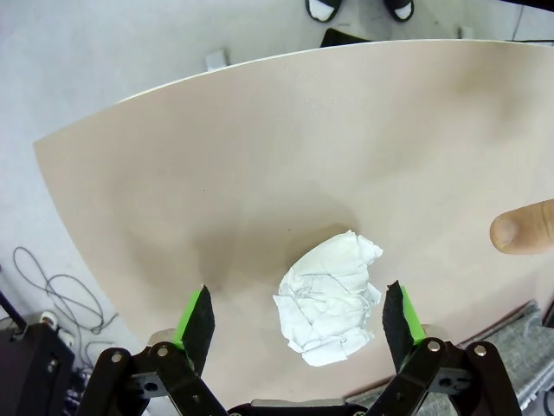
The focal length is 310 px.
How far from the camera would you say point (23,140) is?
32.6 inches
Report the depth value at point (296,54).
4.5 inches
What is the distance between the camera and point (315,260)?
5.6 inches
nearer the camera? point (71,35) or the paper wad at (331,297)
the paper wad at (331,297)
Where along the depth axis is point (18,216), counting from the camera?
37.0 inches
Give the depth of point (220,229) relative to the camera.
5.6 inches
